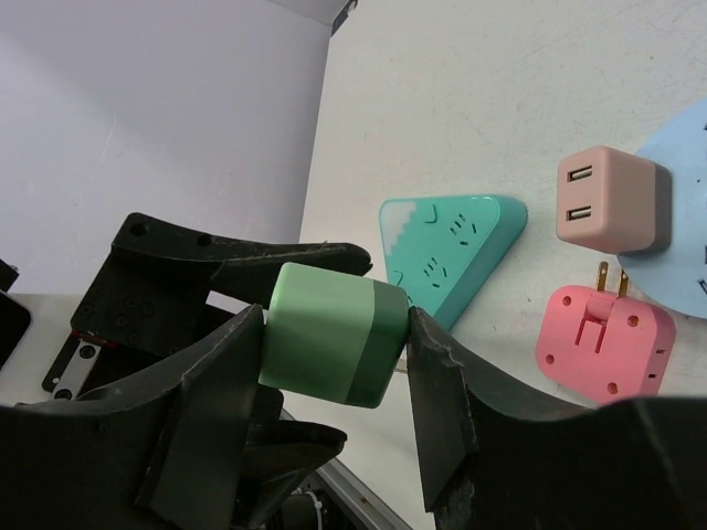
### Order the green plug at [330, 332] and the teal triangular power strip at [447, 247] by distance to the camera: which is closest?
green plug

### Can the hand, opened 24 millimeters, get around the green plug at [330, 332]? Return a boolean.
false

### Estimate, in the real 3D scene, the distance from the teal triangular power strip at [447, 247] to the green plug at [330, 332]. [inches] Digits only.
8.5

